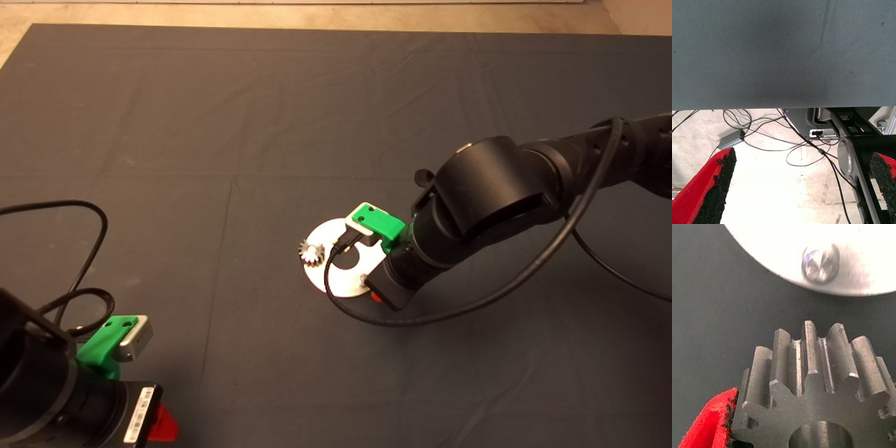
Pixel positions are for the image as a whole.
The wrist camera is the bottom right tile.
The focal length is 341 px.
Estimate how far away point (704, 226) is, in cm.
15.7
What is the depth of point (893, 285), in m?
0.154
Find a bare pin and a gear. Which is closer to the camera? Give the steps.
Bare pin: pixel (819, 264), depth ≈ 15.2 cm
Gear: pixel (819, 437), depth ≈ 8.9 cm
Depths: 8.9 < 15.2
Closer to the camera: gear
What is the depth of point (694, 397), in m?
0.187
